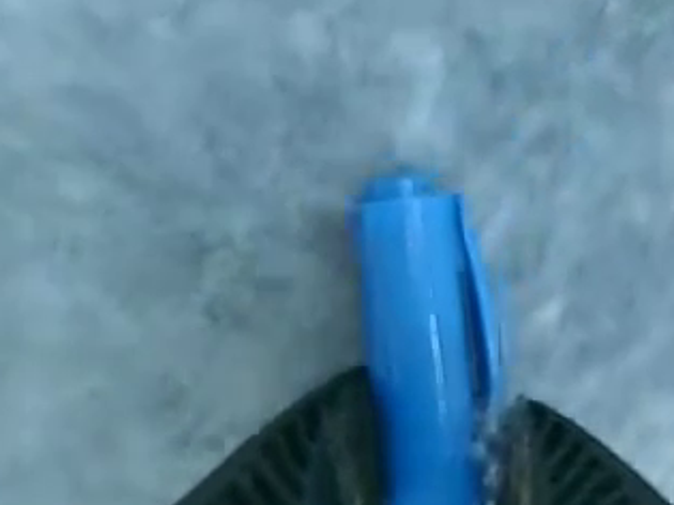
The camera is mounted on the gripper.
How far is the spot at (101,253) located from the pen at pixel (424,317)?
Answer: 0.038 m
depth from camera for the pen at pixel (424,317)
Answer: 0.106 m
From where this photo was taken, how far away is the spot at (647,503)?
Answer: 0.096 m
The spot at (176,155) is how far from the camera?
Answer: 0.114 m
